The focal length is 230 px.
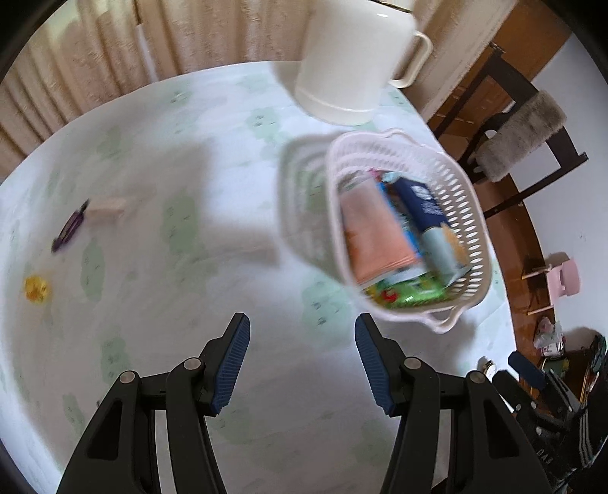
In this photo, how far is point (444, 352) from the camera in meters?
0.21

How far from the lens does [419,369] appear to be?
2.71 inches

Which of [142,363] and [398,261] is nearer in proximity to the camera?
[398,261]

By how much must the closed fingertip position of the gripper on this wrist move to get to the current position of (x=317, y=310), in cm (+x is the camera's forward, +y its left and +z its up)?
(7.7, -1.3, -1.3)

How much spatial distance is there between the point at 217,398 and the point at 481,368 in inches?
12.68

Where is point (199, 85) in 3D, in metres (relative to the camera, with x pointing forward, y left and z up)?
(0.253, 0.155, 0.258)

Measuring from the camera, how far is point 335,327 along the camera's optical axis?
206 mm

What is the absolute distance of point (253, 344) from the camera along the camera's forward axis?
7.52 inches

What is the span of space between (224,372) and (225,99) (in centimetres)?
33.2

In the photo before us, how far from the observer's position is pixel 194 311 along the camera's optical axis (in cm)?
19.0

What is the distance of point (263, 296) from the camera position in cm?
20.4

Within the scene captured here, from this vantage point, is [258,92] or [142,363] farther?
[258,92]

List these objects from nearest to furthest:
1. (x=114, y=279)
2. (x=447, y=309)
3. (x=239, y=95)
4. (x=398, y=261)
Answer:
(x=398, y=261) → (x=447, y=309) → (x=114, y=279) → (x=239, y=95)

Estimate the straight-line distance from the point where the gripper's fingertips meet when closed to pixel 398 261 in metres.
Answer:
0.07

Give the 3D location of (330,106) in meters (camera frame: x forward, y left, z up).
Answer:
(0.249, -0.034, 0.191)

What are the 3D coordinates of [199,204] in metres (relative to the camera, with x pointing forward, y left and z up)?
(0.216, 0.105, 0.054)

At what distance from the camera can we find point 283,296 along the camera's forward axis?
20.6 cm

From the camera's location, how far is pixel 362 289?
151 mm

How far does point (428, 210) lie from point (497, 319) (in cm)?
21.6

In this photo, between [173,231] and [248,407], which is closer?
[248,407]

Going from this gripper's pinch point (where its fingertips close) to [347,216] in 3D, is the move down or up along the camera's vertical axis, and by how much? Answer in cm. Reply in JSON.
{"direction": "up", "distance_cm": 6.7}

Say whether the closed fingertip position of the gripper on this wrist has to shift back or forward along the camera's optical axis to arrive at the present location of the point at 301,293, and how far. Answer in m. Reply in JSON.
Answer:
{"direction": "forward", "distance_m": 0.079}

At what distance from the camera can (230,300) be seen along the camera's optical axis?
0.20 meters

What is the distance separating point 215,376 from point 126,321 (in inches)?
6.94

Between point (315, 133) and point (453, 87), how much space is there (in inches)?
45.71

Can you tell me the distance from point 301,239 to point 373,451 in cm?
23.8

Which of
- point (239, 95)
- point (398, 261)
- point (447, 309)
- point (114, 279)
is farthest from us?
point (239, 95)
